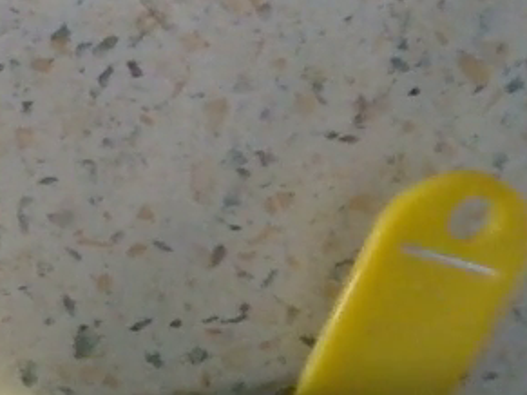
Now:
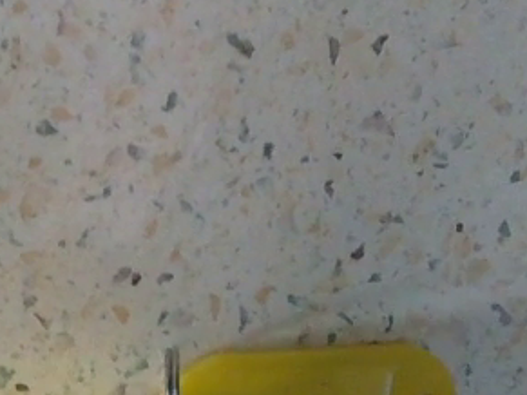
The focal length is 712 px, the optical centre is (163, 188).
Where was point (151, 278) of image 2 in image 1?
[478, 376]
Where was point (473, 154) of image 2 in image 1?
out of view
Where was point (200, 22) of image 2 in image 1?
out of view
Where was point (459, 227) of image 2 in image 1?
out of view
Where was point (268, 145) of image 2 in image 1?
out of view
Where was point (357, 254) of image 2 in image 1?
out of view
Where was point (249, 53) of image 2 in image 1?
out of view
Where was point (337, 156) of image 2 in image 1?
out of view
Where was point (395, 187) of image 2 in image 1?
out of view
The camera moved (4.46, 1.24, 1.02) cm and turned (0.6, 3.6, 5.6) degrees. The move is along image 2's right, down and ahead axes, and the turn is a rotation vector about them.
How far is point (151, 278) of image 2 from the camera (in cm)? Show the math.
Same point in image 1: (478, 376)
Lens distortion: small
Corrected for the turn = (478, 376) rotated by (-0.6, -3.6, -5.6) degrees = (443, 350)
Shift in x = 443 - 151 = 292 px
Pixels from centre = 443 - 163 = 280 px
Depth = (focal length * move right - pixels from centre * move ahead) / shift = (712 * 4.46 - 280 * 1.02) / 292 = (3175.52 - 285.6) / 292 = 2889.92 / 292 = 9.9 cm
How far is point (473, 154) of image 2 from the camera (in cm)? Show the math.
Same point in image 1: out of view, so can't triangulate
Depth by eye: about 11.1 cm
